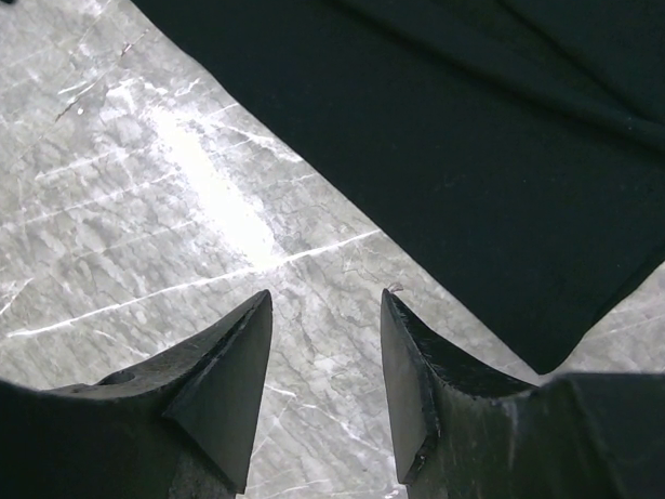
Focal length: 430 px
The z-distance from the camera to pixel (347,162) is 26 centimeters.
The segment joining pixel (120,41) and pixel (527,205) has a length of 29 centimeters.
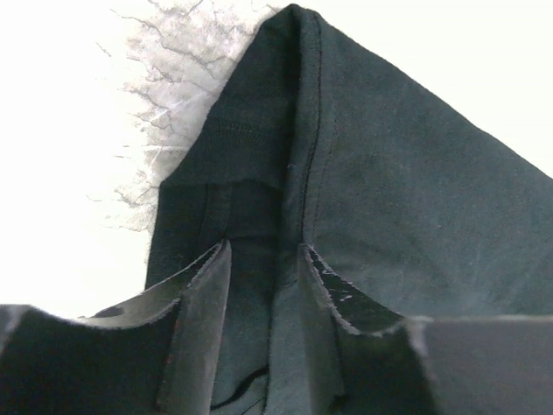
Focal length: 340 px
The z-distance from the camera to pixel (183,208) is 13 centimeters.
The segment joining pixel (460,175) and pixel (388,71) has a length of 7 centimeters.
